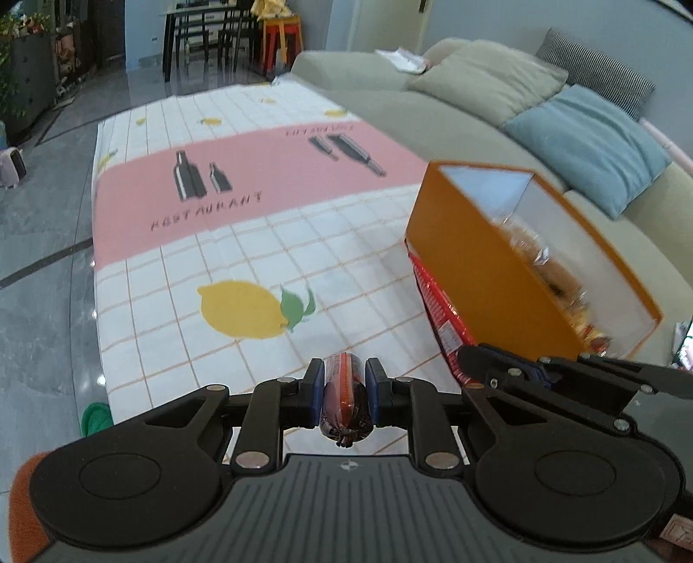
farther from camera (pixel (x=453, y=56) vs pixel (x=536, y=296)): Pixel (x=453, y=56).
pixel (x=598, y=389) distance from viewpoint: 11.6 cm.
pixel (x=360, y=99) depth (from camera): 83.6 cm.
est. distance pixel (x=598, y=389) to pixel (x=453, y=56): 127.1 cm.
